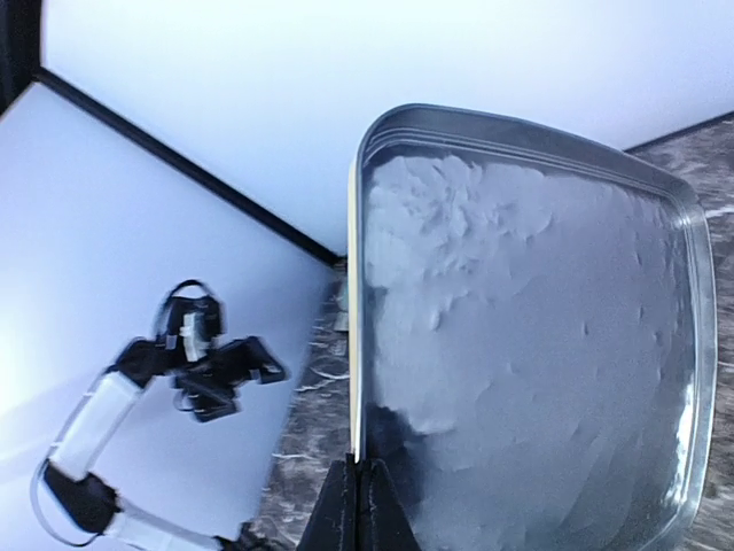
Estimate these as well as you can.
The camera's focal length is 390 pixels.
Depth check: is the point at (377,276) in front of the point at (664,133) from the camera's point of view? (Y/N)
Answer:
Y
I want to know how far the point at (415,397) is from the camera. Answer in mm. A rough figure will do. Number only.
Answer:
138
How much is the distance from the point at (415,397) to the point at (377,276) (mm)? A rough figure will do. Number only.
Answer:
48
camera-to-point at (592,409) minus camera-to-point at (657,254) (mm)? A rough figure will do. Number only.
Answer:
-35
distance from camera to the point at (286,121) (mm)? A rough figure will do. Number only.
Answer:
684
